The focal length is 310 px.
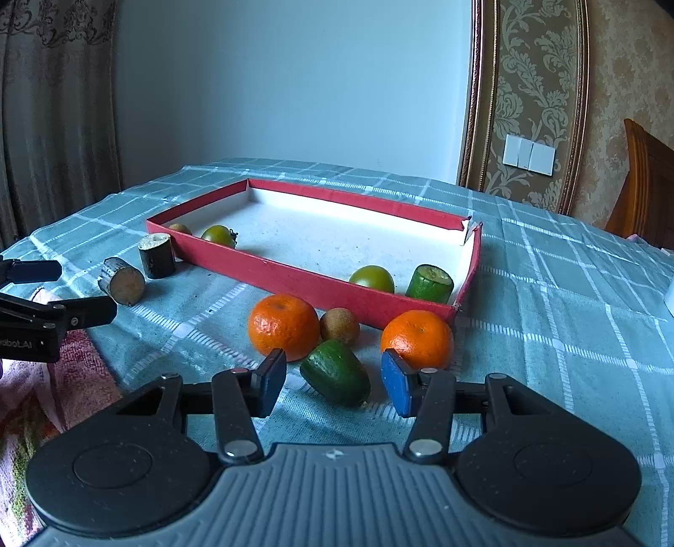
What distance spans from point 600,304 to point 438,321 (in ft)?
0.838

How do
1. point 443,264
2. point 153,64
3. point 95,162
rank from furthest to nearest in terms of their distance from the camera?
point 95,162 > point 153,64 > point 443,264

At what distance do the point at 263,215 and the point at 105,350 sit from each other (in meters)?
0.272

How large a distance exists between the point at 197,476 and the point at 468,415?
5.99 inches

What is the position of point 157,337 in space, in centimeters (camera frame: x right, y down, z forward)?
(-12.9, 4.0, 20.2)

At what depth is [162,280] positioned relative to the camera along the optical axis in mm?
267

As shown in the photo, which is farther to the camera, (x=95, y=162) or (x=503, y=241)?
(x=95, y=162)

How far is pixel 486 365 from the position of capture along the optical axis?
19.4cm

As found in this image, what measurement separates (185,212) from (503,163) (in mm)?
840

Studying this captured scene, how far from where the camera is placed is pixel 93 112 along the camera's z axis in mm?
780

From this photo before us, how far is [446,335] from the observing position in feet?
0.568

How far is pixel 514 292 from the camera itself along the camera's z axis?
0.276 meters

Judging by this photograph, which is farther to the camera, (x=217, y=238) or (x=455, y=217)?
(x=455, y=217)

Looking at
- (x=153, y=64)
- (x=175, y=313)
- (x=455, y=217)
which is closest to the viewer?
(x=175, y=313)

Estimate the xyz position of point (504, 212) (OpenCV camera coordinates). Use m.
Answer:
(0.308, -0.127, 0.500)

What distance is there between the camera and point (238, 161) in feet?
2.526

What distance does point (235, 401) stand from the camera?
75 mm

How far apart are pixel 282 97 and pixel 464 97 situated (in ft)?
1.790

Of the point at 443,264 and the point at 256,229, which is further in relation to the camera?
the point at 256,229

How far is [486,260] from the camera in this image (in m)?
0.334

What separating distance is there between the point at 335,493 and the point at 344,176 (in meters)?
0.646

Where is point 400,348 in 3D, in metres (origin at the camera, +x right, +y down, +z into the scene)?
(0.037, 0.037, 0.171)

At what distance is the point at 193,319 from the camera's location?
0.729 feet
